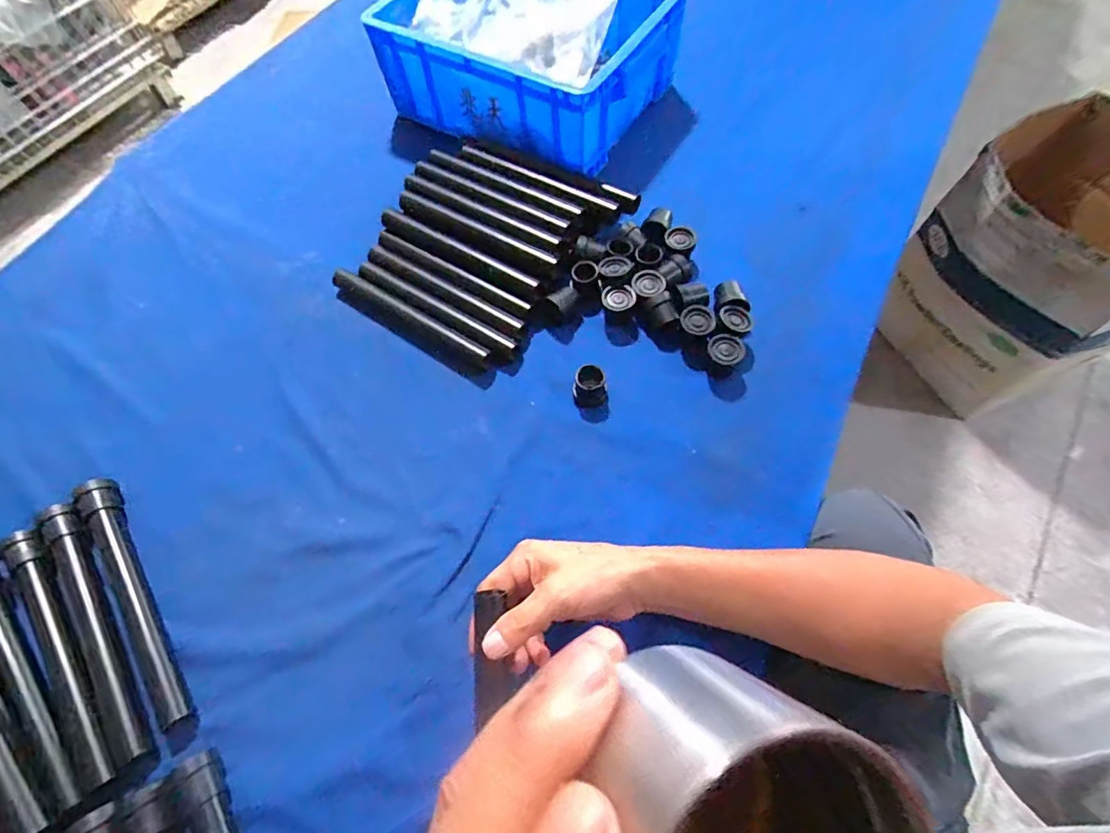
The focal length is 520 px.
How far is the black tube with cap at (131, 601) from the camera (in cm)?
46.2
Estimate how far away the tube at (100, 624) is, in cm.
45.4
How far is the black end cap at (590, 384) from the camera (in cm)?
52.2
